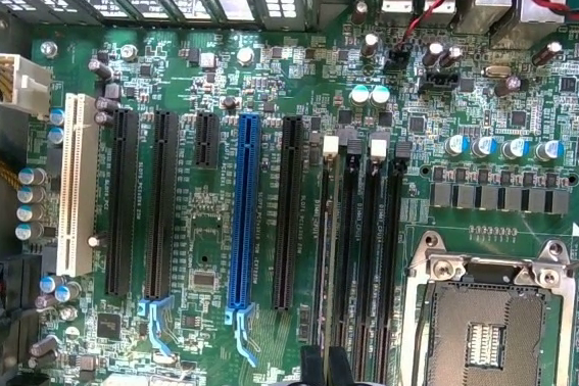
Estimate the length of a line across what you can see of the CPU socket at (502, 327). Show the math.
Real size ≈ 7.8 cm
Edge pixels: (402, 320), (572, 332)
Apparent size = √((572 − 402)² + (332 − 320)²) = 170 px
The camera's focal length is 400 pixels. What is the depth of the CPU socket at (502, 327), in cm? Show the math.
Distance = focal length × real size ÷ apparent size = 400 × 7.8 ÷ 170 = 18.4 cm
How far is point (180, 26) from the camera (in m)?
0.20
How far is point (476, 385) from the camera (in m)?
0.19
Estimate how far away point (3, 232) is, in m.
0.20
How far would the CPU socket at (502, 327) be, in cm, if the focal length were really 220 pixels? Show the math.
Distance = focal length × real size ÷ apparent size = 220 × 7.8 ÷ 170 = 10.1 cm
